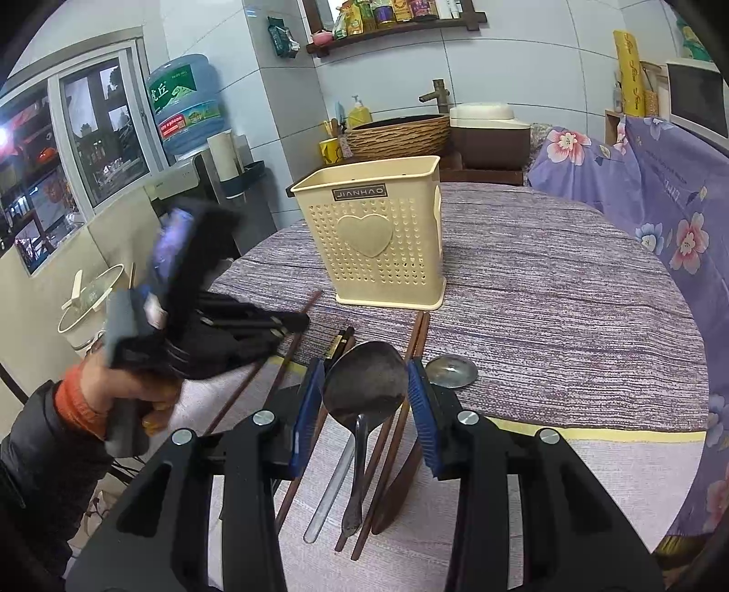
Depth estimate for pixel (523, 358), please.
8.9 inches
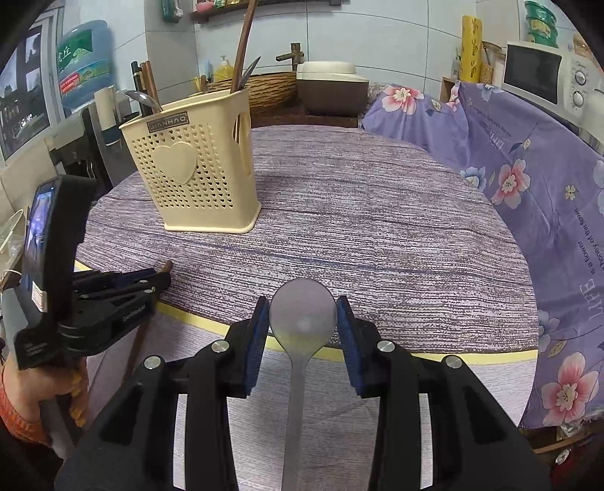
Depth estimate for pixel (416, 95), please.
21.8 inches
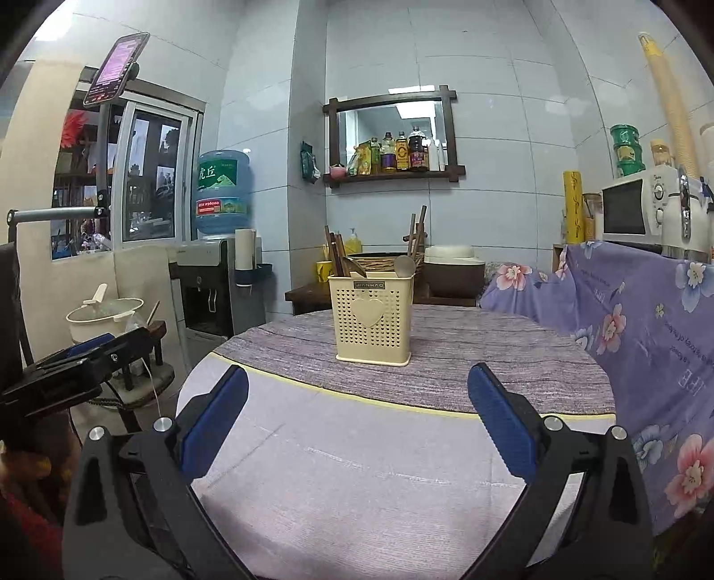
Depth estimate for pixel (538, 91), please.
39.3 inches
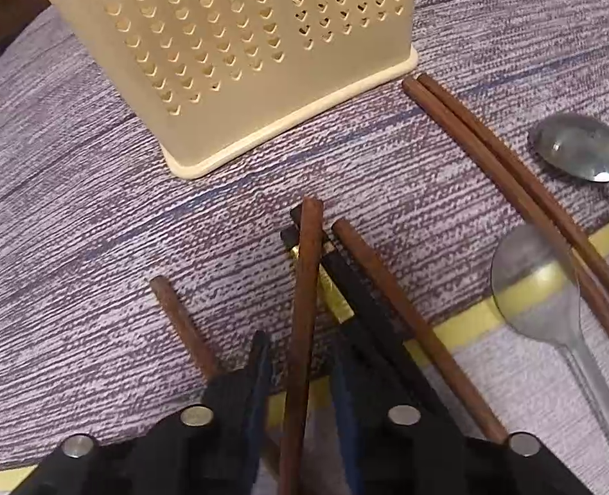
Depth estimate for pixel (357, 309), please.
5.0 inches
